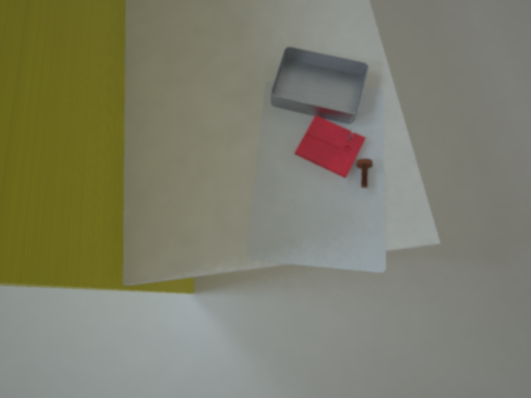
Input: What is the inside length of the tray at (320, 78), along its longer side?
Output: About 0.223 m.
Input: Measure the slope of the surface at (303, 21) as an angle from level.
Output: About 0°.
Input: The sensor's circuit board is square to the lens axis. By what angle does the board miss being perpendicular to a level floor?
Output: About 73°.
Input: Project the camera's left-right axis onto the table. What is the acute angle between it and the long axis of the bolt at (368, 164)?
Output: About 84°.
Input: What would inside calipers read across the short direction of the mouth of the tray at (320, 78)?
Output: About 0.157 m.
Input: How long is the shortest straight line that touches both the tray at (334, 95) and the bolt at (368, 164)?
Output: About 0.113 m.
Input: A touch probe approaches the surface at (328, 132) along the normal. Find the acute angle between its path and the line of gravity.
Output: About 0°.
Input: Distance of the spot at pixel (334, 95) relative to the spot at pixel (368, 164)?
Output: About 0.224 m.
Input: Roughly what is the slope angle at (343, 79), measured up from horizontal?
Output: About 0°.
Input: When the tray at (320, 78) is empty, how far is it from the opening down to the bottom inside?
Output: About 0.047 m.
